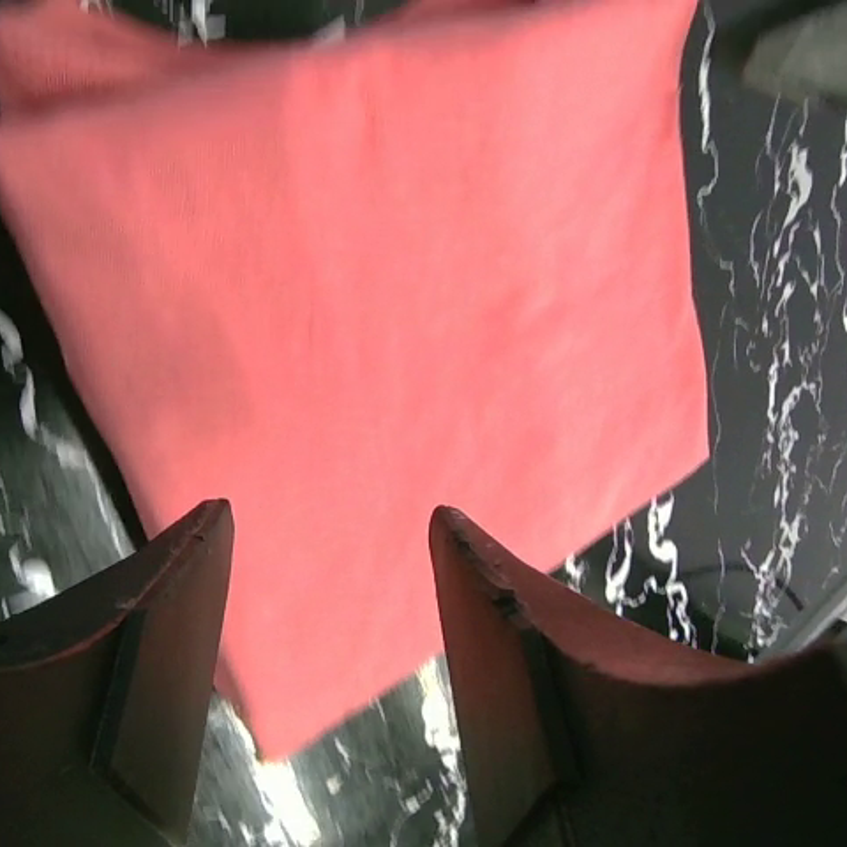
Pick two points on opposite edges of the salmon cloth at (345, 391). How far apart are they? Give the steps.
Physical size ≈ 21.1 cm
Opposite edges: (333, 42), (356, 710)
Size in the image = √((356 - 333)² + (710 - 42)²) = 668 px
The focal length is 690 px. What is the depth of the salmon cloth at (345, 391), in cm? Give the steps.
Depth = focal length × physical size / size in the image = 690 × 21.1 / 668 = 21.8 cm
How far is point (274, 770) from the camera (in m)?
0.27
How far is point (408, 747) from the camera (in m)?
0.31
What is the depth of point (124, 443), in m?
0.18
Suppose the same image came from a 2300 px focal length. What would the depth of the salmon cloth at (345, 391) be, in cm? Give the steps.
Depth = focal length × physical size / size in the image = 2300 × 21.1 / 668 = 72.6 cm
